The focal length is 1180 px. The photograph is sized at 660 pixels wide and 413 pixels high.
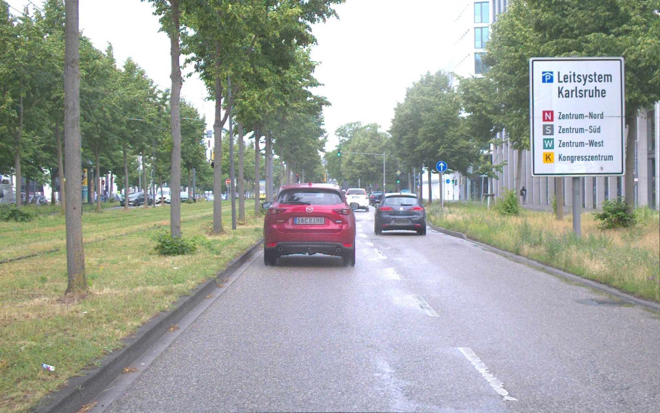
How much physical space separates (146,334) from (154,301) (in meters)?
2.81

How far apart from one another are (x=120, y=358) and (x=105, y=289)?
6.31 metres

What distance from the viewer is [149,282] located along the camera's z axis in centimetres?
1730

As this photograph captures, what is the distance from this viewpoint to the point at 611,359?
10.8 m

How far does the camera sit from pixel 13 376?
872 centimetres

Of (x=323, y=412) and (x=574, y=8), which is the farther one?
(x=574, y=8)

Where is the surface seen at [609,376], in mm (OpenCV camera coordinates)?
(2357, 1450, 9865)

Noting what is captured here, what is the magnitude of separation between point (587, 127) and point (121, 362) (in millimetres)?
22228

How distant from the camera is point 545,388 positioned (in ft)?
30.6

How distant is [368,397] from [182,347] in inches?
120

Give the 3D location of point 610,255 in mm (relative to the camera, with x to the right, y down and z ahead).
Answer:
(5432, 1011, 22636)

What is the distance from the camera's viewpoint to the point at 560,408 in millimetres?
8412

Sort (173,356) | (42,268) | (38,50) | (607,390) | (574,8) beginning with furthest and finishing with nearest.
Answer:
1. (38,50)
2. (574,8)
3. (42,268)
4. (173,356)
5. (607,390)

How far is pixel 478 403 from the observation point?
847 centimetres

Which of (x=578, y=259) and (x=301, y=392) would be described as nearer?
(x=301, y=392)

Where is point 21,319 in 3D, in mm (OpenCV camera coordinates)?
(-3239, 1223, 12434)

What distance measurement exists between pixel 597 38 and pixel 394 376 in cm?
2369

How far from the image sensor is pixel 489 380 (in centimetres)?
955

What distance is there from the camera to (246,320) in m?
13.6

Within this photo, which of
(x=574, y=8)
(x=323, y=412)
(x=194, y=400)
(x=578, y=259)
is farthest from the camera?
(x=574, y=8)

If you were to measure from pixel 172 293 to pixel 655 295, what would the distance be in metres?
6.86

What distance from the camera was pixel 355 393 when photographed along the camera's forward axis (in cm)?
895
